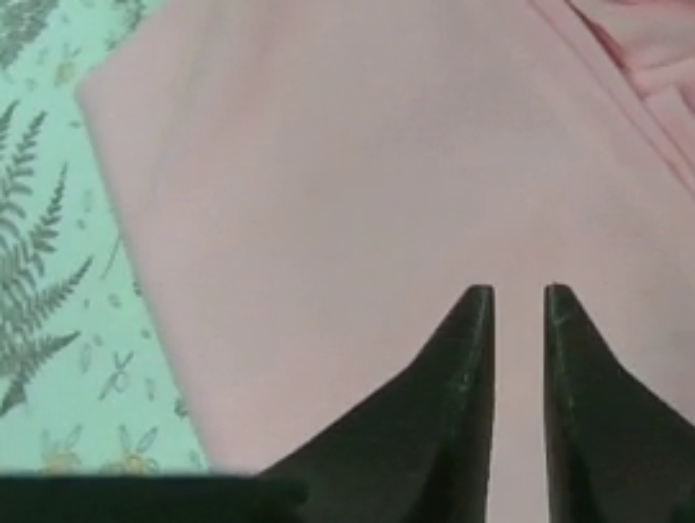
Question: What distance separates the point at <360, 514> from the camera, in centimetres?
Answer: ~7.1 cm

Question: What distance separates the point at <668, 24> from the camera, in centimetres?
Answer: ~27.1 cm

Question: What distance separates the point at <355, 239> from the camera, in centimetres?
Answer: ~32.8 cm

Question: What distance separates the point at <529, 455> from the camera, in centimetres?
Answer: ~28.1 cm

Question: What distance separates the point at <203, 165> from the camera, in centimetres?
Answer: ~37.2 cm

